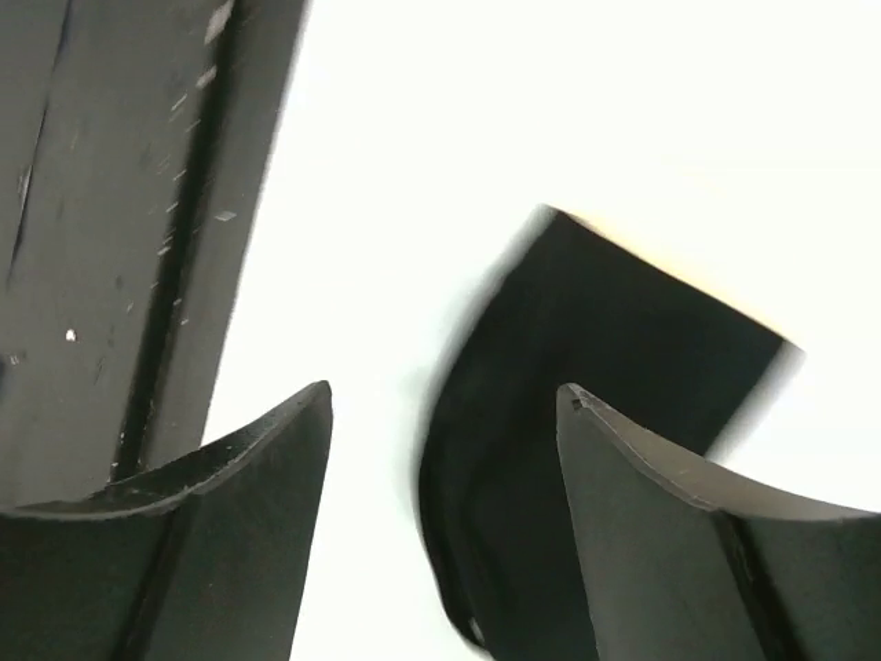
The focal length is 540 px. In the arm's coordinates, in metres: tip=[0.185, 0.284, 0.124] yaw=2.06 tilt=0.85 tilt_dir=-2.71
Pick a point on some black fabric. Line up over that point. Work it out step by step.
Black fabric: pixel (585, 316)
Spot straight below the gripper: (429, 361)
Gap right in the image ~ 0.073 m
Gap up in the image ~ 0.021 m
Image right, in the arm's axes = (cos(yaw), sin(yaw)) = (cos(2.06), sin(2.06)) = (-0.470, 0.883)
Image up, in the arm's axes = (-sin(yaw), cos(yaw)) = (-0.883, -0.470)
Move = gap right * image right + gap up * image up = 0.073 * (-0.470, 0.883) + 0.021 * (-0.883, -0.470) = (-0.053, 0.055) m
Goal = tip + move = (0.185, 0.284) + (-0.053, 0.055) = (0.132, 0.339) m
Distance to move = sqrt((-0.053)**2 + 0.055**2) = 0.076 m
Already lined up (within 0.02 m)? 0.076 >= 0.02, so no
